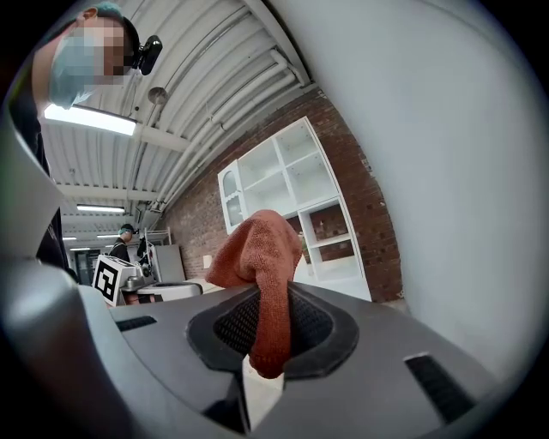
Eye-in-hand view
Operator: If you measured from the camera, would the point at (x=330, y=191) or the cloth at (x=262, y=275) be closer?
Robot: The cloth at (x=262, y=275)
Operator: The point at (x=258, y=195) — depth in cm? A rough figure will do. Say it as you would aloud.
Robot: One hundred twenty-six centimetres
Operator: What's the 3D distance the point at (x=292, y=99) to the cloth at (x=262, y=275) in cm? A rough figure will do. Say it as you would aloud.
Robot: One hundred eighty-four centimetres
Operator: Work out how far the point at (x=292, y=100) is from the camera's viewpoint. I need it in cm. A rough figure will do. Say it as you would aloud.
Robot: One hundred twenty-two centimetres
